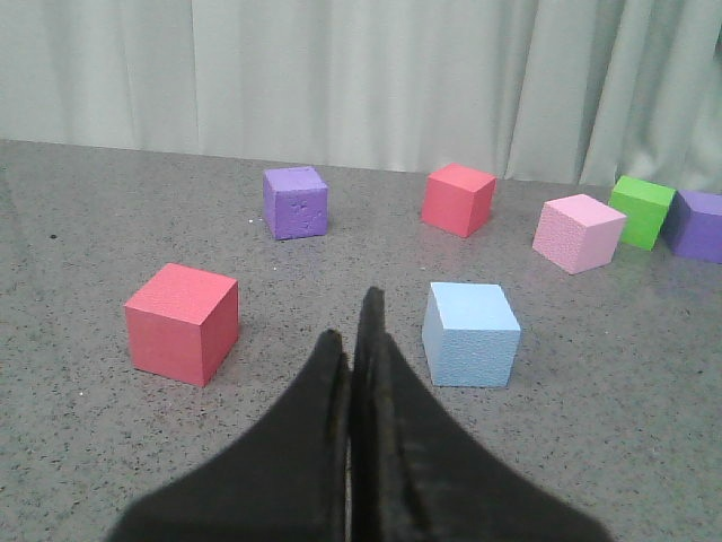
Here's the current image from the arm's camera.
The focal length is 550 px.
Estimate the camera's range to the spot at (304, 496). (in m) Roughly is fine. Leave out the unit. 0.06
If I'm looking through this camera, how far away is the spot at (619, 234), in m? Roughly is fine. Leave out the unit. 0.61
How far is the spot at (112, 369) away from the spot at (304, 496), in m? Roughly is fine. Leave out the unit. 0.42
